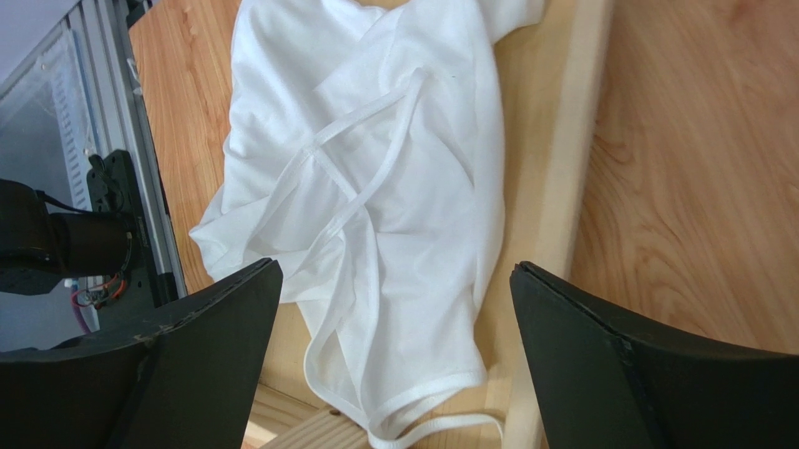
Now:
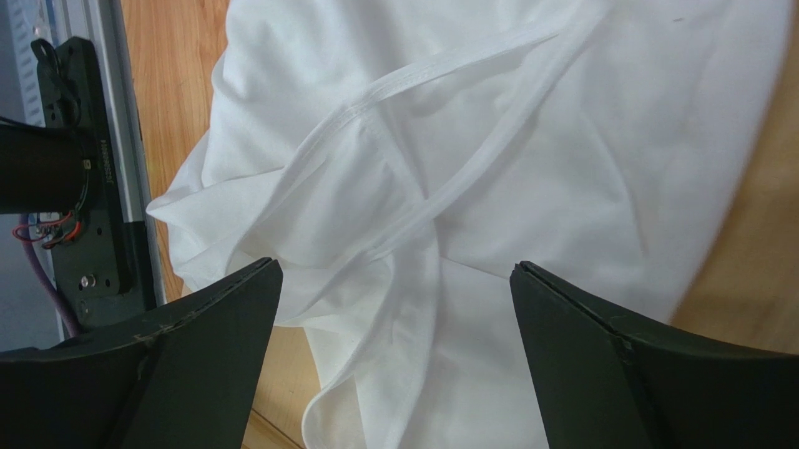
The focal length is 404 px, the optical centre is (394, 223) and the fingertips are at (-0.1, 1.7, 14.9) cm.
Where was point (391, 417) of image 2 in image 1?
[361, 346]
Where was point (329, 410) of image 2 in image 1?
[324, 362]
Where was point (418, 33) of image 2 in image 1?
[339, 103]
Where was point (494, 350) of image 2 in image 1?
[415, 281]
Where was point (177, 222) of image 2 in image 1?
[208, 237]
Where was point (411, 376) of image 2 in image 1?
[370, 313]
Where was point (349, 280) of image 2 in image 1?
[320, 254]
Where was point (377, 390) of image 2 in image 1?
[351, 331]
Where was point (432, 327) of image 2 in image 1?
[377, 276]
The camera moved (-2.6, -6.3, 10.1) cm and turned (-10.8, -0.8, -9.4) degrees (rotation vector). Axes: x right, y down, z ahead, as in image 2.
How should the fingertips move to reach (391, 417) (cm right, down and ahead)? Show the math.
Same point in image 1: (361, 346)
Lens distortion: small
Corrected for the turn = (361, 346) rotated by (10.8, 0.8, 9.4) degrees = (355, 260)
Shift in y = 260 - 417 = -157 px
Pixels from centre = 260 - 223 = 37 px
Depth = (focal length * move down - pixels from centre * move ahead) / shift = (404 * (-6.3) - 37 * 10.1) / (-157) = (-2545.2 - 373.7) / (-157) = -2918.9 / (-157) = 18.6 cm
Right of the camera = (x - centre x) * depth / focal length = (391 - 394) * 18.6 / 404 = -0.1 cm
Down from the camera = (y - centre y) * depth / focal length = (417 - 223) * 18.6 / 404 = 8.9 cm
Offset = (right, down, depth) - fingertips = (-0.1, 8.9, 18.6) - (-0.1, 1.7, 14.9) = (0.0, 7.2, 3.7) cm
Would the fingertips close on that exact spot? no
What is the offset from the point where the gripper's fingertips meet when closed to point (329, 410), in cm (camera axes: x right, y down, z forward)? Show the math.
Same point in image 1: (324, 362)
Lens distortion: small
Corrected for the turn = (324, 362) rotated by (10.8, 0.8, 9.4) degrees = (318, 269)
Shift in y = 269 - 410 = -141 px
Pixels from centre = 269 - 223 = 46 px
Depth = (focal length * move down - pixels from centre * move ahead) / shift = (404 * (-6.3) - 46 * 10.1) / (-141) = (-2545.2 - 464.6) / (-141) = -3009.8 / (-141) = 21.3 cm
Right of the camera = (x - centre x) * depth / focal length = (329 - 394) * 21.3 / 404 = -3.4 cm
Down from the camera = (y - centre y) * depth / focal length = (410 - 223) * 21.3 / 404 = 9.9 cm
Offset = (right, down, depth) - fingertips = (-3.4, 9.9, 21.3) - (-0.1, 1.7, 14.9) = (-3.3, 8.2, 6.4) cm
Would the fingertips close on that exact spot? no
